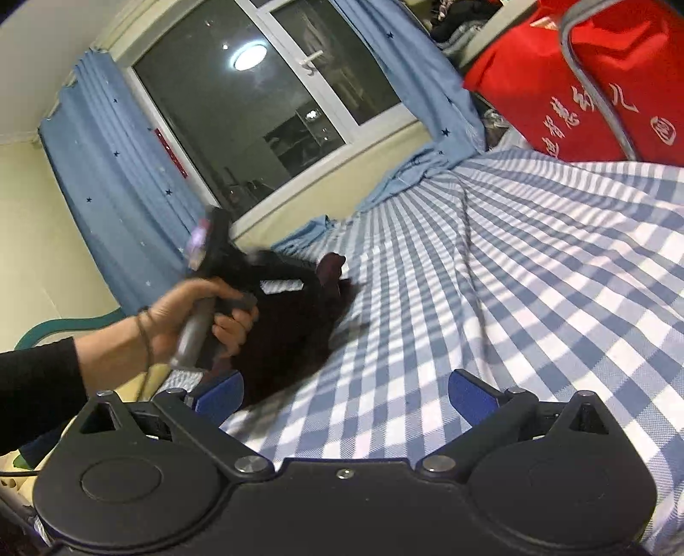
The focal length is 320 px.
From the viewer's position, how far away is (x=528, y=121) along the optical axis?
0.445 meters

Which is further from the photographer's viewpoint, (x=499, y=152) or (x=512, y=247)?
(x=499, y=152)

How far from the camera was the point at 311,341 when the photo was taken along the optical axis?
460mm

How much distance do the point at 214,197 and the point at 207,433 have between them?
73.38 inches

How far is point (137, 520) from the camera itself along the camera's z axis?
33 mm

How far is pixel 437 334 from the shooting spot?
29.8cm

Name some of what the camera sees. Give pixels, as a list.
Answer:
- dark window (265, 102)

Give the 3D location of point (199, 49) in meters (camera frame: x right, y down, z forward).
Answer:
(-0.878, -1.463, 1.334)

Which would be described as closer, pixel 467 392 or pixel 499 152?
pixel 467 392

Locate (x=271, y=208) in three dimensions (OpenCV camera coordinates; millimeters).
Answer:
(-384, -440, 1588)

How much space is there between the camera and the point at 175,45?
4.294ft

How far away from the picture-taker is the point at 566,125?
0.347 m

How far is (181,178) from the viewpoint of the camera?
1435 mm

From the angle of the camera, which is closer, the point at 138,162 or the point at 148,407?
the point at 148,407

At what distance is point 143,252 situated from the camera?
160.7 cm

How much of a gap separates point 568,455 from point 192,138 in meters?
2.029

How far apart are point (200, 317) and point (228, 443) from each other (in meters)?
0.259

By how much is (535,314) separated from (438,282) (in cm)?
16.8
